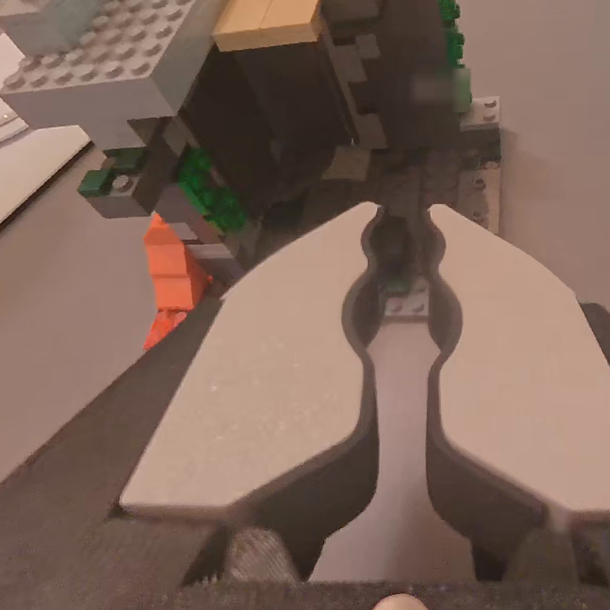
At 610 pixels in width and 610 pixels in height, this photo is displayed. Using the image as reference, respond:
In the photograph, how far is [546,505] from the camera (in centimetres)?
6.2

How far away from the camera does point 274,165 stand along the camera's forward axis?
0.235 meters

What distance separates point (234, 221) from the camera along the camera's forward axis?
207 mm

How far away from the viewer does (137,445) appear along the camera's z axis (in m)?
0.077

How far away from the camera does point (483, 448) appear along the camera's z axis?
6.9 centimetres

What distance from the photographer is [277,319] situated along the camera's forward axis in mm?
93

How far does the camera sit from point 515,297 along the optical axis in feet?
0.300

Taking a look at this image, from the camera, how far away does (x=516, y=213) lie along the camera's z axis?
0.200 meters
